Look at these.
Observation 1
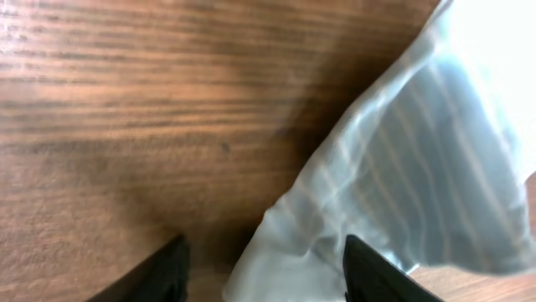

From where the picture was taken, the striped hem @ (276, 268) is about 0.102 metres away.
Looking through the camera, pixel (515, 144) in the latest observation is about 0.136 metres away.
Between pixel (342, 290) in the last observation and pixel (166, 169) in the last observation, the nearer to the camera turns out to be pixel (166, 169) in the last observation.
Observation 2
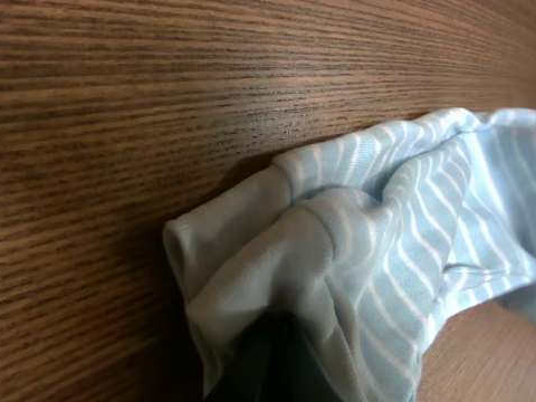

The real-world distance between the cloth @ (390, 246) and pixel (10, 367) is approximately 0.106 metres.
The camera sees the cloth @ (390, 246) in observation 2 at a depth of 0.123 metres.
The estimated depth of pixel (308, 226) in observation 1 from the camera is 0.106 metres.
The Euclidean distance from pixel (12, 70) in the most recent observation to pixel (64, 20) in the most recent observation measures 0.013 metres.
